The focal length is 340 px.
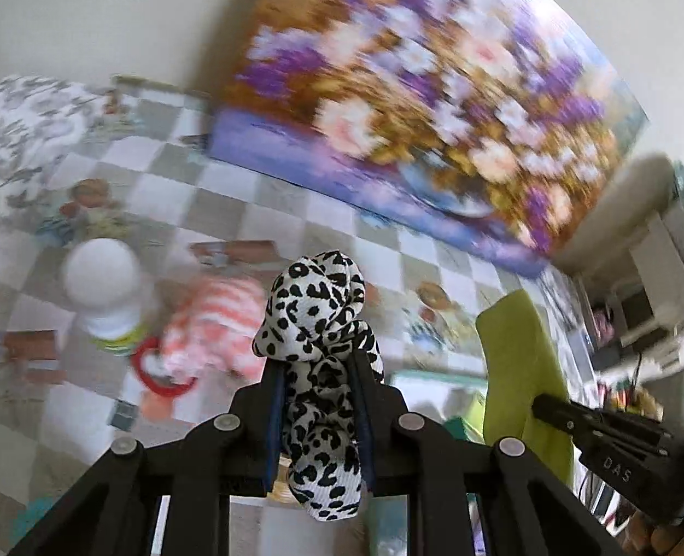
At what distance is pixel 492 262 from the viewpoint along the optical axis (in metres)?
0.529

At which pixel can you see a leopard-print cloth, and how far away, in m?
[323,363], 0.107 m

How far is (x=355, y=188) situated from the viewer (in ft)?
1.401

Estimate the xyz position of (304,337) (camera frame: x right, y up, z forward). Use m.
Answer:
(-0.012, -0.020, 0.108)

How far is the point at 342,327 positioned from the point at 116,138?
1.352 ft

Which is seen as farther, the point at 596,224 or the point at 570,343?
the point at 596,224

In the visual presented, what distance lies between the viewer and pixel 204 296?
0.248 metres

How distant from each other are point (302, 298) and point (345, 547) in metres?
0.270

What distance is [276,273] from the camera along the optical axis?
0.344 m

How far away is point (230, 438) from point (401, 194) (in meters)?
0.411

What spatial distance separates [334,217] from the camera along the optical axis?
1.376 ft

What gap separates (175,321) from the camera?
252 mm

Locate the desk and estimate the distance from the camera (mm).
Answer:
(228, 204), 360 mm

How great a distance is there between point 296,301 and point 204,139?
0.383 meters

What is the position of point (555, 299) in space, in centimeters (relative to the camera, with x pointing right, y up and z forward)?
(43.9, -4.6, 58.8)

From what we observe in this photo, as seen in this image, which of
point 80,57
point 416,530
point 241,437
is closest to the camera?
point 416,530

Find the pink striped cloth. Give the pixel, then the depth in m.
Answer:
(217,330), 0.236 m

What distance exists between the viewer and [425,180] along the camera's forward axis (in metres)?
0.426

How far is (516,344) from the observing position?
23.4 cm

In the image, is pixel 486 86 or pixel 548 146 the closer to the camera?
pixel 486 86
